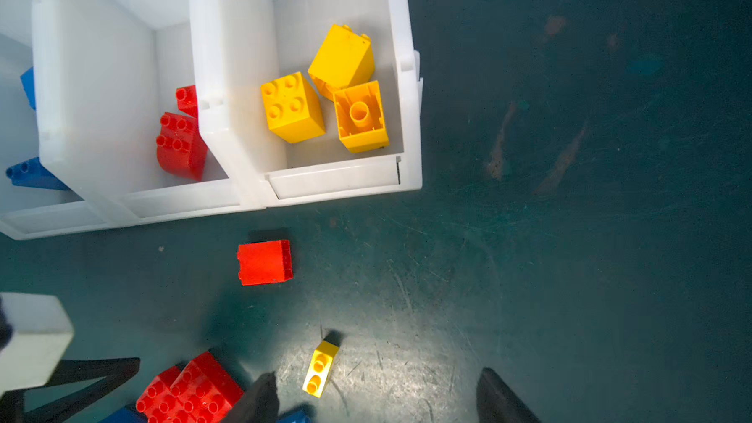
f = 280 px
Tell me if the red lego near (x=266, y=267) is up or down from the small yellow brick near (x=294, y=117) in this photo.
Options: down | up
down
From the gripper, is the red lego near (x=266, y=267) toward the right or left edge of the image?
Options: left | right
left
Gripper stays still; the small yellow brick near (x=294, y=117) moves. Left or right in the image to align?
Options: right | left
right
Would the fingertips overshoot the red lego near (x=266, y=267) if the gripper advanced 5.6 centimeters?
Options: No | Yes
No
